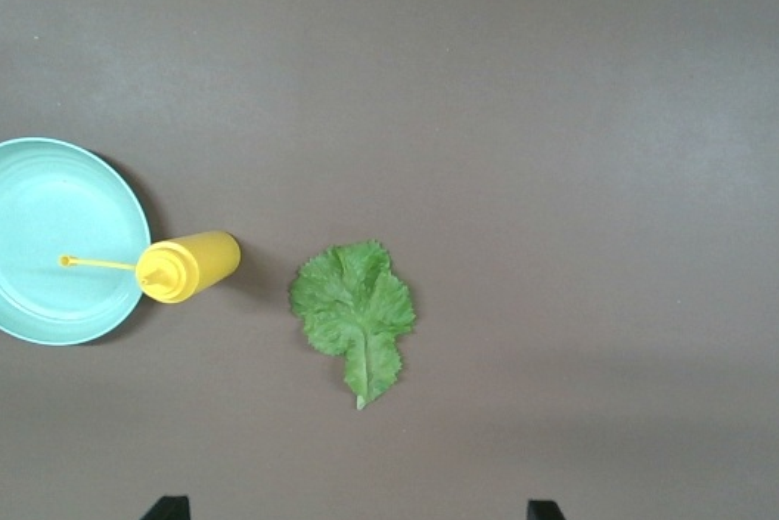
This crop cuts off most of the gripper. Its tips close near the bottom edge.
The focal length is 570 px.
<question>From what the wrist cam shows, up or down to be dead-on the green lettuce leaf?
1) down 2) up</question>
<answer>2</answer>
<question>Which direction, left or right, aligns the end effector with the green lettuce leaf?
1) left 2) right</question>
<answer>1</answer>
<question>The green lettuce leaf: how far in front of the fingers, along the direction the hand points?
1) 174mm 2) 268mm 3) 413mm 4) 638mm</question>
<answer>3</answer>
